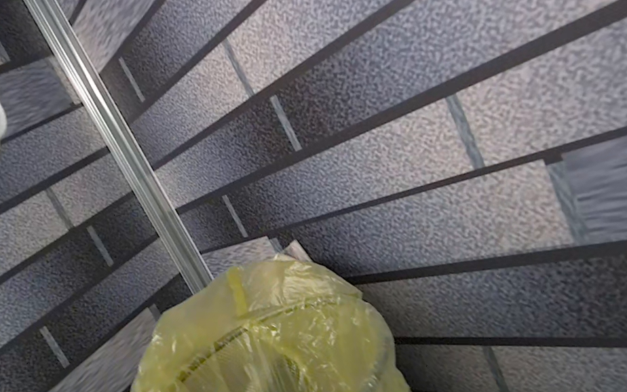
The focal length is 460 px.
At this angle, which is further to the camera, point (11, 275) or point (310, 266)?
point (11, 275)

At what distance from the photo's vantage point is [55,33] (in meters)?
0.713

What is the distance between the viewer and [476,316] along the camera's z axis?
1.890ft

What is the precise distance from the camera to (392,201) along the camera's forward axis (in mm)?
569

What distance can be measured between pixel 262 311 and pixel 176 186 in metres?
0.358

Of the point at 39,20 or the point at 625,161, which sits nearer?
the point at 625,161

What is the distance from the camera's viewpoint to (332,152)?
0.580 metres

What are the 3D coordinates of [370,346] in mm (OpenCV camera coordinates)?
(46, 118, 394)

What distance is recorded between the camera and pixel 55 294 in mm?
631

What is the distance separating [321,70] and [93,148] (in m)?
0.426

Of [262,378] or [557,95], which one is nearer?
[557,95]

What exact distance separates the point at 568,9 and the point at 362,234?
283mm

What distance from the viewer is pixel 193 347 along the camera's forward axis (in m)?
0.440

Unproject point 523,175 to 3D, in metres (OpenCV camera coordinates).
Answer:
(0.183, -0.013, 0.490)

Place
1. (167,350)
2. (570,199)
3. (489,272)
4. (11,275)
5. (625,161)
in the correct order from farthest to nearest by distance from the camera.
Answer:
1. (11,275)
2. (489,272)
3. (570,199)
4. (625,161)
5. (167,350)

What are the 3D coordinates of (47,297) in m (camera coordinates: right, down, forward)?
(-0.406, 0.143, 0.621)

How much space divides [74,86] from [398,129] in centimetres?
53.6

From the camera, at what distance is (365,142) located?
1.821ft

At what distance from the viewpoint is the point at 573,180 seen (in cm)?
47.1

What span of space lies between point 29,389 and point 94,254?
223mm

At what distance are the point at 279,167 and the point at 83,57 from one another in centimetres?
39.7

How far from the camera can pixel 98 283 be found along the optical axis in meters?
0.688

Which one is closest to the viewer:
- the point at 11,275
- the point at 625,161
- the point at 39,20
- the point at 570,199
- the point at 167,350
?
the point at 167,350
